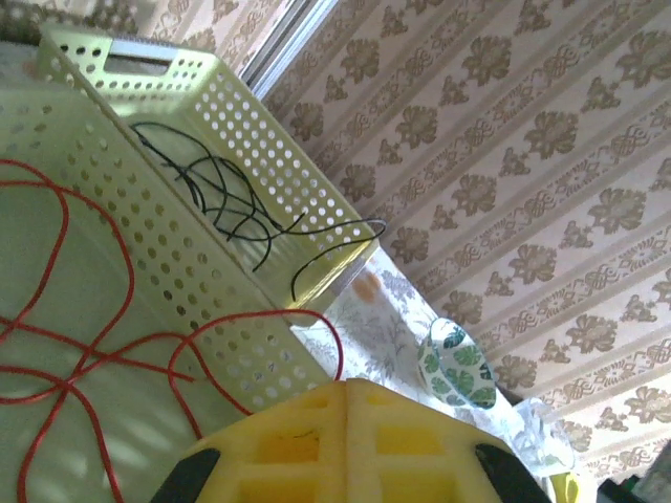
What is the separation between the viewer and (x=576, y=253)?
23.60 inches

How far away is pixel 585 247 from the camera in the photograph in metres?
0.593

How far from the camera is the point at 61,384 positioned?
23.3 cm

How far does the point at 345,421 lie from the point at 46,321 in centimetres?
25.8

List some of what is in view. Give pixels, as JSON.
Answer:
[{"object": "red cable", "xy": [63, 225]}, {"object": "black cable", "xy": [225, 195]}]

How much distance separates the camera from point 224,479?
0.186 ft

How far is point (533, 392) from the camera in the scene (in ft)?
2.240

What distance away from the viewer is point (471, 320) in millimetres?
693

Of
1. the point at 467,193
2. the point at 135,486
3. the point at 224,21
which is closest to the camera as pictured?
the point at 135,486

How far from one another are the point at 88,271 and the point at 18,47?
0.822 feet

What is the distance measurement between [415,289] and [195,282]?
1.626 ft

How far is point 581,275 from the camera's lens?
60.5cm

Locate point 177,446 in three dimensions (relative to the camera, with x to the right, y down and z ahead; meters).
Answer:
(-0.104, 0.126, 0.262)

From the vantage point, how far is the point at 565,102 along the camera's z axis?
55.5cm

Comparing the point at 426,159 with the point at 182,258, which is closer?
the point at 182,258

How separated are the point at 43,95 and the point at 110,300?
14.1 cm

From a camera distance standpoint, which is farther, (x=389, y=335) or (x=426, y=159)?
(x=426, y=159)

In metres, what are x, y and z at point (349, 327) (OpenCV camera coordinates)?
(0.012, 0.087, 0.474)
